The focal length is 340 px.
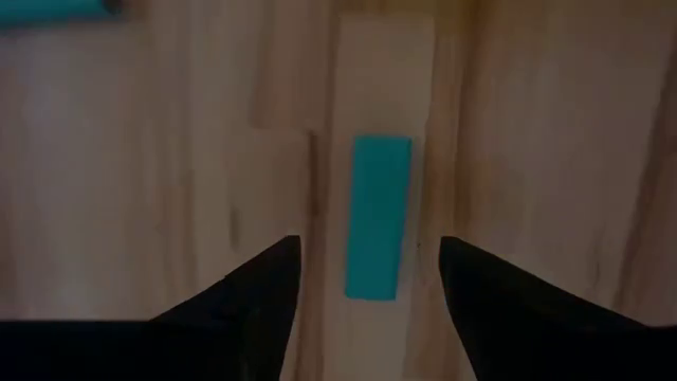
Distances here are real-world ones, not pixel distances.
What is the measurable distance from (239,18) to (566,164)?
0.16 metres

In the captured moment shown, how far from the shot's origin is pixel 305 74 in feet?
0.52

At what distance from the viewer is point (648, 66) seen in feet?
0.46

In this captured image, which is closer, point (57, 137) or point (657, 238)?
point (657, 238)

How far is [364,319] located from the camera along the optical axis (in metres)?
0.18

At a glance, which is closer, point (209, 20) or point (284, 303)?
point (284, 303)

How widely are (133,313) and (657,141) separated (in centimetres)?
27.2

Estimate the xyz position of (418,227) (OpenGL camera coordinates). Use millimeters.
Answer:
(37, -16, -164)

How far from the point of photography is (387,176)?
0.500 ft

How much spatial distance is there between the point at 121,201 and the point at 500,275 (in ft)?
0.61

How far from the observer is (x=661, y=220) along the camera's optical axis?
15.0cm

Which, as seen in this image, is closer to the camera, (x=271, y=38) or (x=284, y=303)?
(x=284, y=303)

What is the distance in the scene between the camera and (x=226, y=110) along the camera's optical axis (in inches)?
6.49

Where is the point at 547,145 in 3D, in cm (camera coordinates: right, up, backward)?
(9.1, 2.1, -15.0)

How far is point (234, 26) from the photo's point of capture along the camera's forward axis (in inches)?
6.19

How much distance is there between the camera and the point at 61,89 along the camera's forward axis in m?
0.17

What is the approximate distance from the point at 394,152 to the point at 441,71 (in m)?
0.04

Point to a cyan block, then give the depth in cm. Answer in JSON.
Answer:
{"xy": [378, 216], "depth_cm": 15.7}
